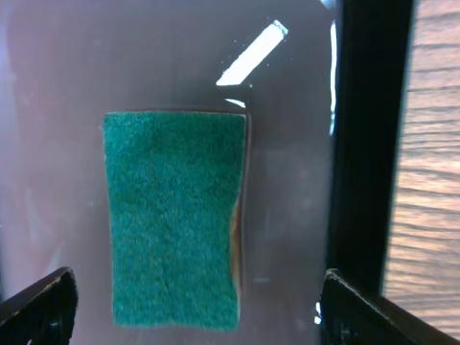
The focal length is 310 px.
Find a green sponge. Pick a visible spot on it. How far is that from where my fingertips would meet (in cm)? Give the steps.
Where the fingertips would meet: at (196, 285), depth ≈ 9.5 cm
Green sponge: at (173, 149), depth ≈ 11.7 cm
Forward = object depth - fingertip depth = 11.7 - 9.5 = 2.2 cm
Right of the fingertips ≈ -0.9 cm
Down from the fingertips ≈ -4.3 cm
Distance = √(forward² + right² + down²) = √(2.2² + (-0.9)² + (-4.3)²) = 4.9 cm
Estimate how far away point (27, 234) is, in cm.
16.1
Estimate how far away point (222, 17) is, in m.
0.14
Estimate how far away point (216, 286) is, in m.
0.12
